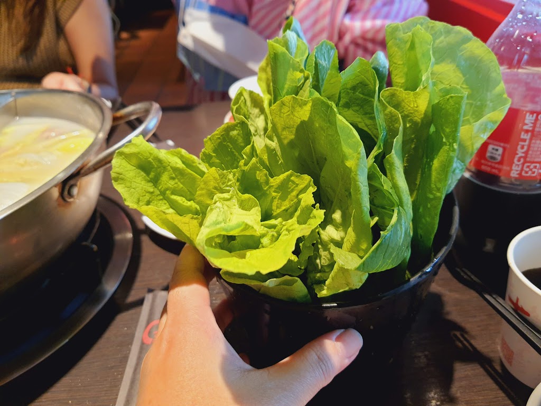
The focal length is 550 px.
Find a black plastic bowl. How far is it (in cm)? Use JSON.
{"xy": [314, 320], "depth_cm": 31.3}
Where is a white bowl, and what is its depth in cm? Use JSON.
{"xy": [245, 85], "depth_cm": 71.4}
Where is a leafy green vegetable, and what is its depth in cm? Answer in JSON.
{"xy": [328, 163], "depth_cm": 30.8}
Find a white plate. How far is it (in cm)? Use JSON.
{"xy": [157, 228], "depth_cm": 53.4}
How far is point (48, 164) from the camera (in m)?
0.543
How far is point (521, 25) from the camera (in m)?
0.462
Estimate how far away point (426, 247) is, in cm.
33.7
